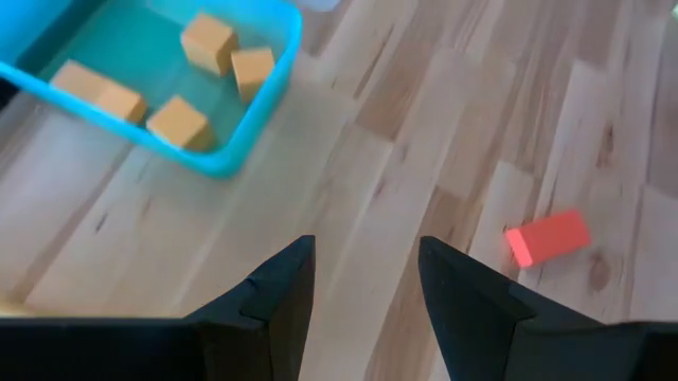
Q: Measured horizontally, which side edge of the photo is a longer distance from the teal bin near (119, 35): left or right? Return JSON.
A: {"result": "right"}
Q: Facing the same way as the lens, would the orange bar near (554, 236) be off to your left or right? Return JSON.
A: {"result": "right"}
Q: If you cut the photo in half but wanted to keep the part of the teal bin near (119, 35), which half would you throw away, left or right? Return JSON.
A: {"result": "right"}
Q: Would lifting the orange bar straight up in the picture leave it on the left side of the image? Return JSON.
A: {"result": "no"}
